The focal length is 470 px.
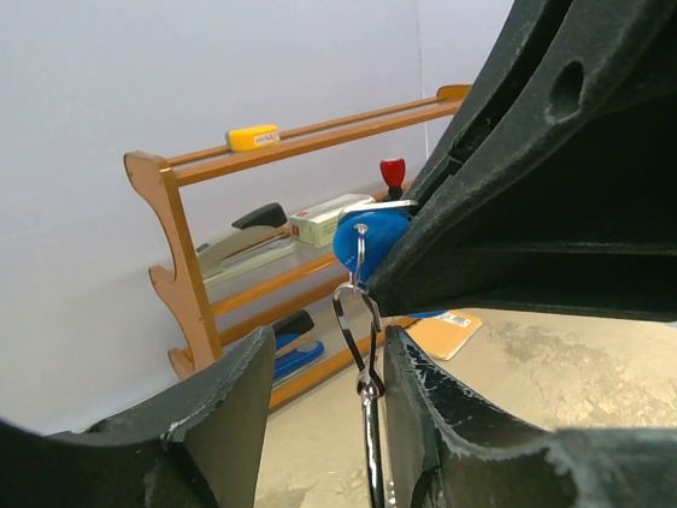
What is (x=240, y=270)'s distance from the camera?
54.1 cm

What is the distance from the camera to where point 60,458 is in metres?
0.042

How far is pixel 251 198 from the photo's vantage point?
67.6 centimetres

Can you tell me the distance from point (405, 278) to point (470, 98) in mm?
46

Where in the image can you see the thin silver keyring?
(360, 326)

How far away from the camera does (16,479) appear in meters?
0.037

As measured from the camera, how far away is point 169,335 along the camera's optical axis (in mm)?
644

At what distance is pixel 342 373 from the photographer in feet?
1.943

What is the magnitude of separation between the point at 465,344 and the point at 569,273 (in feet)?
1.703

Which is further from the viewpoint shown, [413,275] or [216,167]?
[216,167]

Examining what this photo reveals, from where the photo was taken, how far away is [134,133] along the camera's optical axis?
568 mm

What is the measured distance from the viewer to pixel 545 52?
8.4 cm

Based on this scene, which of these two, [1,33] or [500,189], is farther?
[1,33]

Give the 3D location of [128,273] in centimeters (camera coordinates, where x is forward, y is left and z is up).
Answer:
(59.8, 26.5, -2.5)

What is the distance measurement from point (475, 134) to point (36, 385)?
2.053ft

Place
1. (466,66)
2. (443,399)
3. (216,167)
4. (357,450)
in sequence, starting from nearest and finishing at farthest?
(443,399) → (216,167) → (357,450) → (466,66)

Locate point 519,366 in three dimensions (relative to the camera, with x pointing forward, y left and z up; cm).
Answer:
(55.7, -22.0, -13.7)

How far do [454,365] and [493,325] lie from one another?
104 mm
